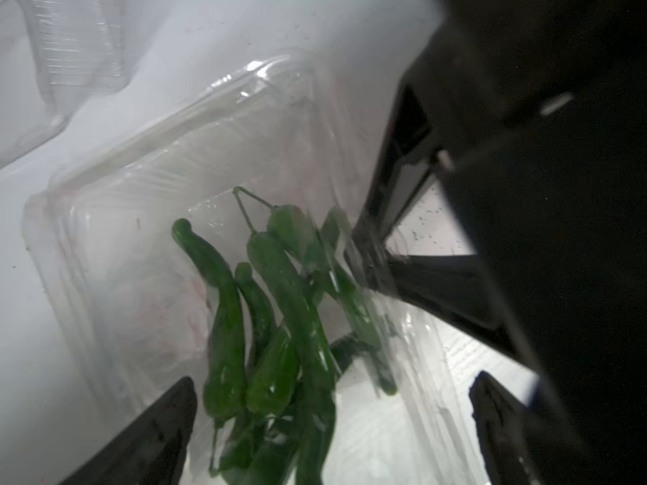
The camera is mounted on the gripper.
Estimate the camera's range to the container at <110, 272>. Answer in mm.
Approximately 228 mm.

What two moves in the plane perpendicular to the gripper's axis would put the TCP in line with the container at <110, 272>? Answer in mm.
Left 178 mm and down 42 mm.

